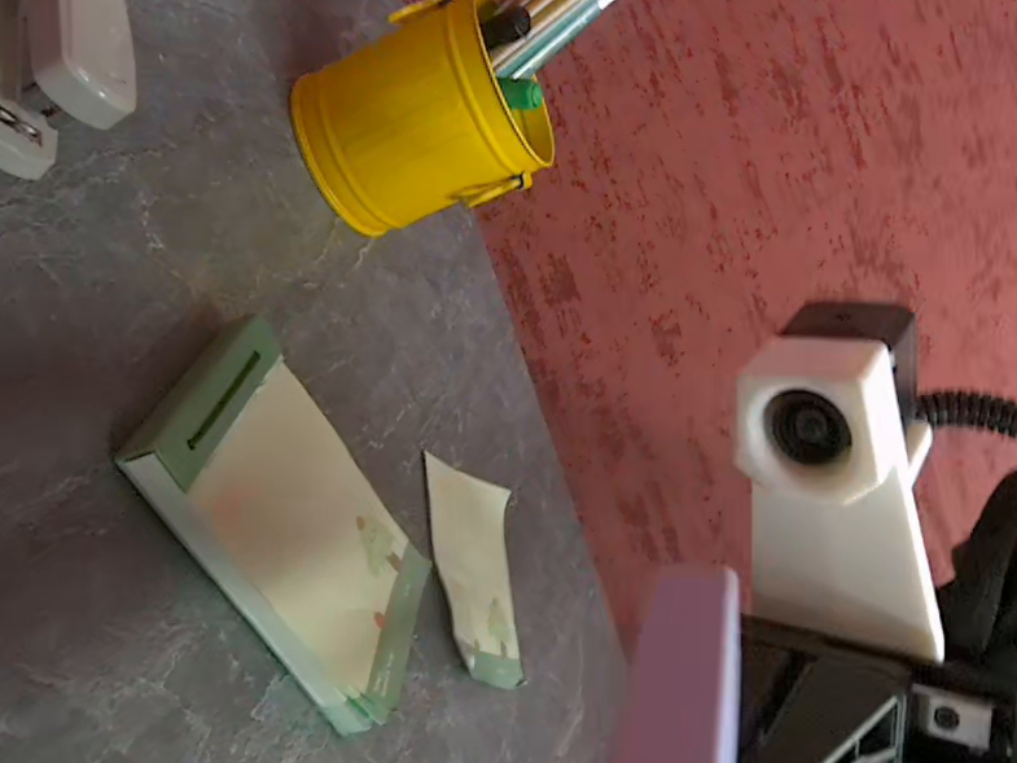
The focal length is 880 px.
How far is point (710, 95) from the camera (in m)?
0.719
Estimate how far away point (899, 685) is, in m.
0.195
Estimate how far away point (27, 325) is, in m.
0.281
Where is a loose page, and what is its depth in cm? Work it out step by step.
Position in the image: (472, 571)
Edges: (466, 475), (487, 683)
Size in the image = sqrt((487 - 466)^2 + (683 - 475)^2) = 209 px
Actual size ≈ 11.7 cm
Depth = focal length * actual size / size in the image = 880 * 11.7 / 209 = 49.3 cm
